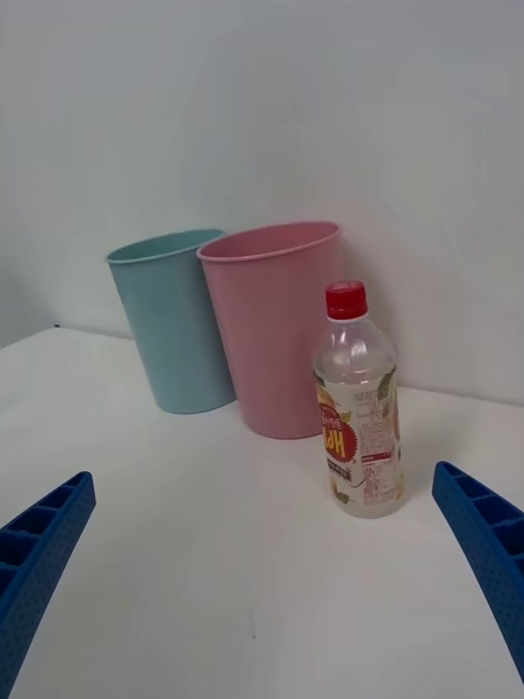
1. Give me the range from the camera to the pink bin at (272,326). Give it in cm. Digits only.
47.4
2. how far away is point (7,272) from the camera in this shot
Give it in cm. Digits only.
115.3
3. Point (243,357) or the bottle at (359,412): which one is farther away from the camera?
point (243,357)
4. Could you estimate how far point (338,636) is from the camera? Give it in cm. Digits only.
31.5
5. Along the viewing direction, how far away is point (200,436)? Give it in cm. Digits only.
57.6
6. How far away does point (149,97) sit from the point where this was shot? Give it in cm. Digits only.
64.4
